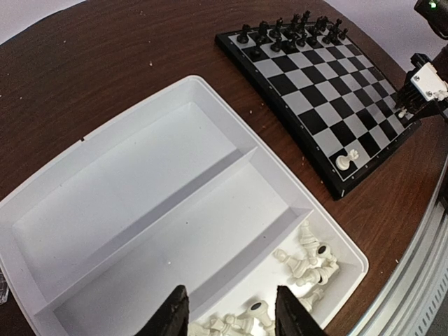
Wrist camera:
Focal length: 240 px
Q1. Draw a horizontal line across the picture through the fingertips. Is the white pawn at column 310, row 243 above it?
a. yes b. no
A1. a.

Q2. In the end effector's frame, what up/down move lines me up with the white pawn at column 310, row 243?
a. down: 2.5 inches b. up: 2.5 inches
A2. a.

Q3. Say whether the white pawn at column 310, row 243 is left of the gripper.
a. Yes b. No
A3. b.

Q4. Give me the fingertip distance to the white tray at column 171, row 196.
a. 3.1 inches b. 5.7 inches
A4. b.

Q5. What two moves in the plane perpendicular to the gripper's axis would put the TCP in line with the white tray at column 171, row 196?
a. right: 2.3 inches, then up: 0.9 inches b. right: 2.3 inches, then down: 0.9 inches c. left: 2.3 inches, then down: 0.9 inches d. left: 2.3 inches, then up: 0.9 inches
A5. c.

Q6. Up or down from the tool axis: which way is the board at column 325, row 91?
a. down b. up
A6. b.

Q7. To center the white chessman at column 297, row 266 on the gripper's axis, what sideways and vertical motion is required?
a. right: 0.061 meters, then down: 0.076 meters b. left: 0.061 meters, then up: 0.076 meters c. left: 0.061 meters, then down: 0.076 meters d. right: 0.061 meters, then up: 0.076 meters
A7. a.

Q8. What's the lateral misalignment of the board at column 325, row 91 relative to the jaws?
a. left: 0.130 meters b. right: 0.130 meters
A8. b.

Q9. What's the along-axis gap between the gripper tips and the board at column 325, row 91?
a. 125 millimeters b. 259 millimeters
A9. b.

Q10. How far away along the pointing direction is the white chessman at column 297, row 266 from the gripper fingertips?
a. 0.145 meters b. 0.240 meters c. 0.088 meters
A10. c.

